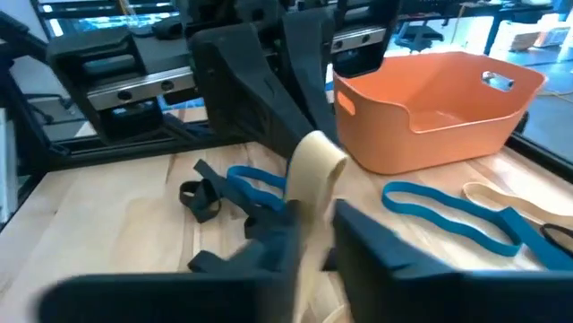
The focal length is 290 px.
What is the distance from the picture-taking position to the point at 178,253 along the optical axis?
0.315m

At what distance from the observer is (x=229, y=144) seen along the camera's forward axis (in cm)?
50.3

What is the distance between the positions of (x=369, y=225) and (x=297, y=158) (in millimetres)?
41

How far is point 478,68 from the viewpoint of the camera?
494mm

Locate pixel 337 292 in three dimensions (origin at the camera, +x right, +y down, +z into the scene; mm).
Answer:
(44, 122, 272)

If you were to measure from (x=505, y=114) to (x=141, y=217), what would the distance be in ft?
1.774

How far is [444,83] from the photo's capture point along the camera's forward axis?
0.535 metres

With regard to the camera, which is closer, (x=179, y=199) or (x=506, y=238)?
(x=506, y=238)

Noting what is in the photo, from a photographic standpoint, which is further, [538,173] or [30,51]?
[538,173]

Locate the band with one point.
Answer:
(312, 166)

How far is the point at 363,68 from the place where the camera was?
20.9 cm

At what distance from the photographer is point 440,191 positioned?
1.199 ft

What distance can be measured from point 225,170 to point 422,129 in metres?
0.349

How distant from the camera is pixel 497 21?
251.9cm

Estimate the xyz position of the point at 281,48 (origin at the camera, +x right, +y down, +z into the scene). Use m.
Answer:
(-0.005, -0.058, 0.148)

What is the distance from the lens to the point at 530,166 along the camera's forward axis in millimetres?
422

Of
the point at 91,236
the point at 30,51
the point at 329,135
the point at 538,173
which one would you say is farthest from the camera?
the point at 538,173

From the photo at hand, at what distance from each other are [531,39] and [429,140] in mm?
4740
